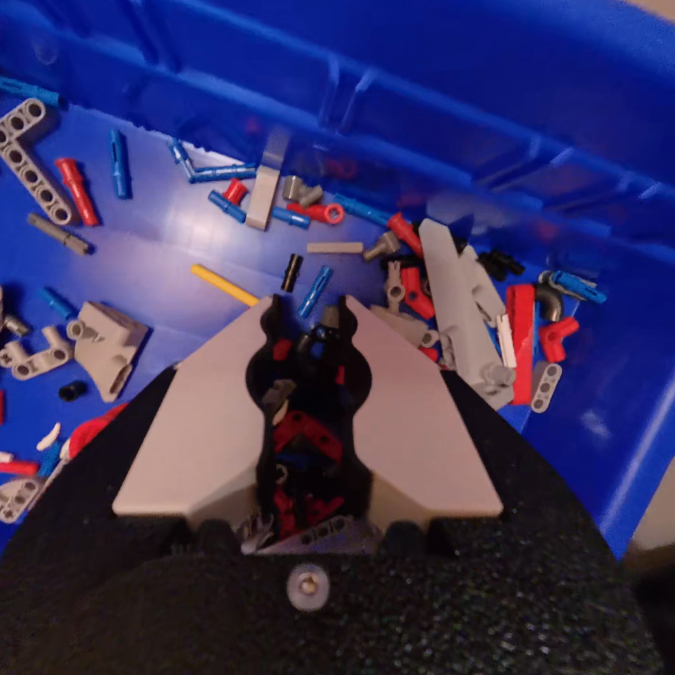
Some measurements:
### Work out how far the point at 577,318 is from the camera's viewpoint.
approximately 17.1 cm

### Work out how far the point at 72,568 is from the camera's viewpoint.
approximately 5.2 cm

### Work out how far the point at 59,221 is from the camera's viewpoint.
approximately 12.9 cm

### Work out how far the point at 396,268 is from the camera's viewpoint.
approximately 15.0 cm

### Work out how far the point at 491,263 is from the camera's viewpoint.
approximately 15.7 cm

